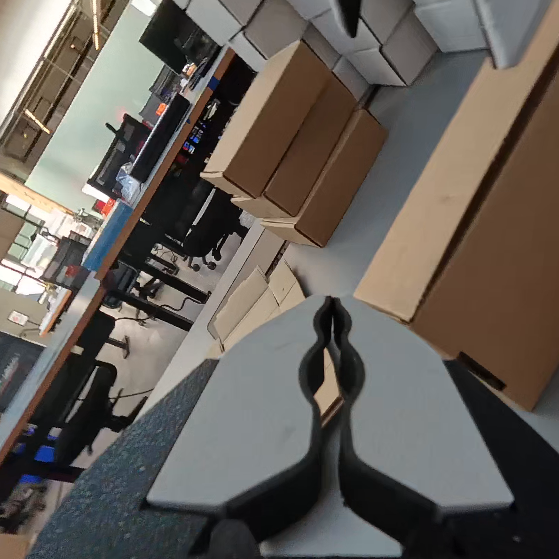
**Which is the more faraway one, point (x=3, y=382) or the box seen at (x=531, y=220)?**
Seen from the camera, of point (x=3, y=382) and the box seen at (x=531, y=220) the further one is point (x=3, y=382).

**Is point (x=416, y=242) farther from the camera than point (x=390, y=394), or is it the other way around?**
Between point (x=416, y=242) and point (x=390, y=394), the more distant from the lens is point (x=416, y=242).

**is the camera less than 9100 mm away from point (x=195, y=37)
True or false?**
True.

**Give the depth of point (x=525, y=29) relative to the camera.**
The distance between the lens and point (x=525, y=29) is 101 mm.

**Guess how far point (x=161, y=343) is from the lens.**
Seen from the camera, point (x=161, y=343) lies at a depth of 3446 mm.

**Kindly provide the distance between the box seen at (x=531, y=220) and point (x=3, y=382).**
From the box seen at (x=531, y=220) to point (x=3, y=382) it is 2876 mm.

**Calculate the distance from point (x=35, y=396) to point (x=390, y=394).**
Between point (x=35, y=396) and point (x=390, y=394), the distance is 1944 mm.

